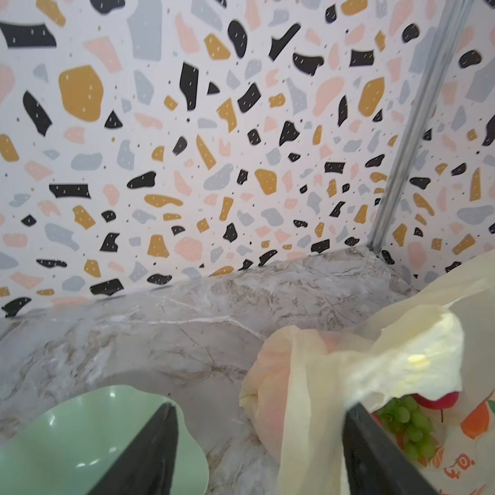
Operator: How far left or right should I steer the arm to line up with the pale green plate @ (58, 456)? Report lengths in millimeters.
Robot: left: 223 mm
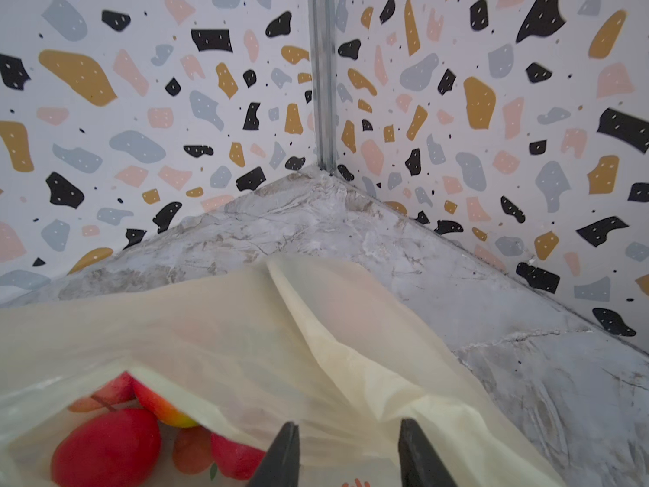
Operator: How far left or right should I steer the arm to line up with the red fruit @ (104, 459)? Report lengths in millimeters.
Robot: left: 165 mm
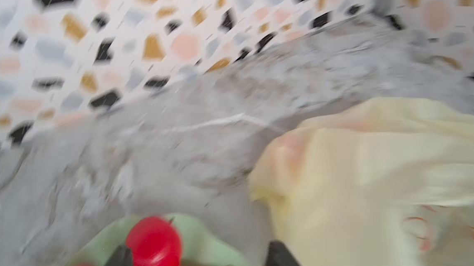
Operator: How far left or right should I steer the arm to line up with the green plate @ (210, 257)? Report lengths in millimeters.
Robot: right: 12 mm
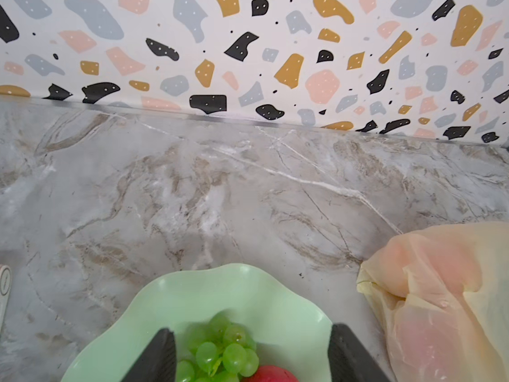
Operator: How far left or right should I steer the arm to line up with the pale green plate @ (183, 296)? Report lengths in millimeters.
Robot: left: 56 mm
